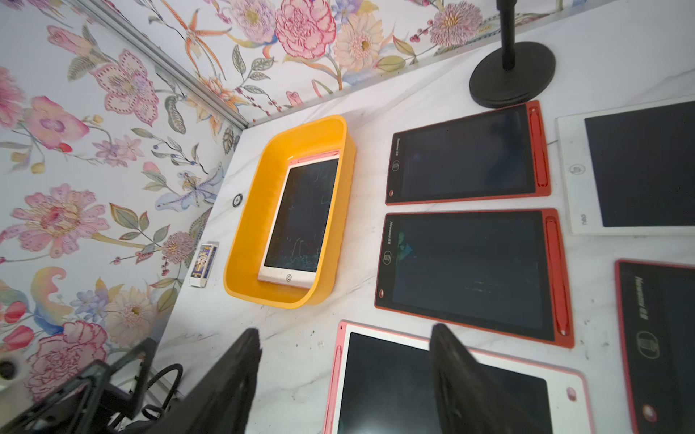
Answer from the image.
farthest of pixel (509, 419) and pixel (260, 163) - Pixel (260, 163).
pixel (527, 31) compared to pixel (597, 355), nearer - Pixel (597, 355).
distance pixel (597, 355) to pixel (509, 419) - 29 centimeters.
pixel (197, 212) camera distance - 80 centimeters.
